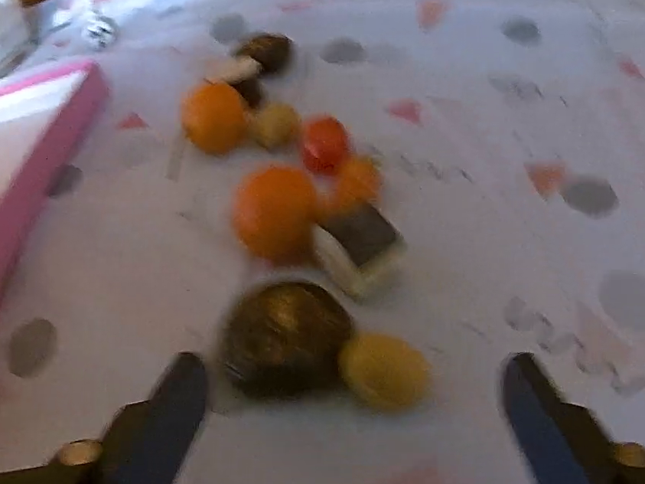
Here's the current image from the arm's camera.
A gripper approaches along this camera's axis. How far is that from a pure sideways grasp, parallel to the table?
48°.
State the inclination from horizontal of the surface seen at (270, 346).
14°.
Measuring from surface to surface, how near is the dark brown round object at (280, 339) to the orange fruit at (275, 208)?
3cm.
